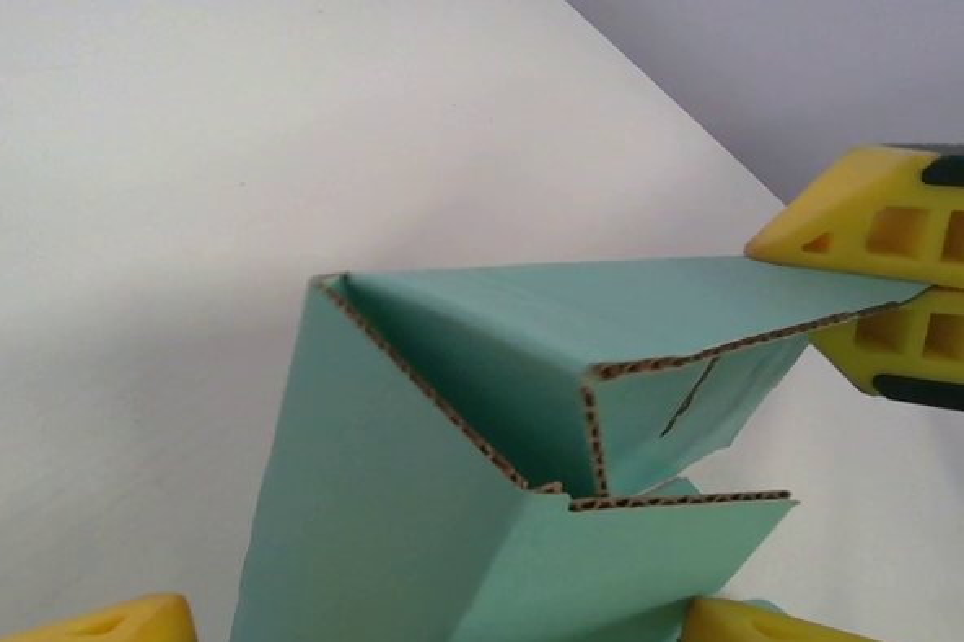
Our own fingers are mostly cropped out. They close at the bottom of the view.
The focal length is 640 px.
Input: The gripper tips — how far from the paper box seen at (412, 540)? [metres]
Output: 0.030
